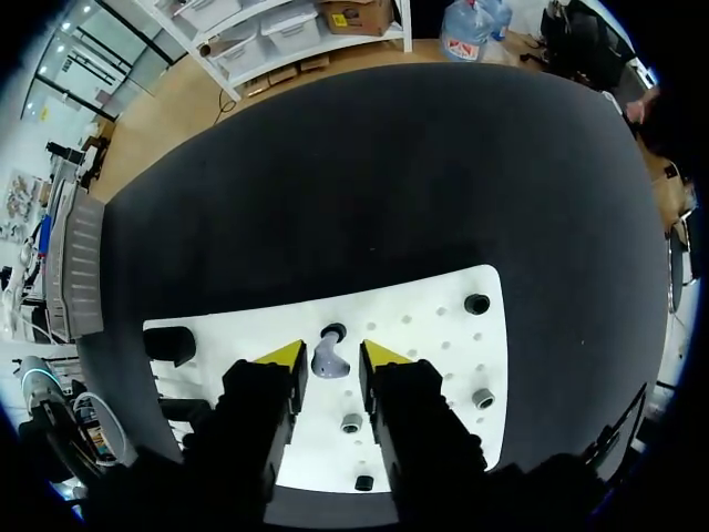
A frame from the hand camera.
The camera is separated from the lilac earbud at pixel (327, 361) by eighty-nine millimetres.
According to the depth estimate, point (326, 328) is one hundred twenty millimetres from the camera.
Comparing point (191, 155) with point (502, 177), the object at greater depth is point (191, 155).
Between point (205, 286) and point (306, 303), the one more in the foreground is point (306, 303).
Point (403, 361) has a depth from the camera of eighty-seven millimetres.
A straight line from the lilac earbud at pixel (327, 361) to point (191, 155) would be two hundred twenty-eight millimetres long.
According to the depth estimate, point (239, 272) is one hundred fifty-five millimetres from the camera.
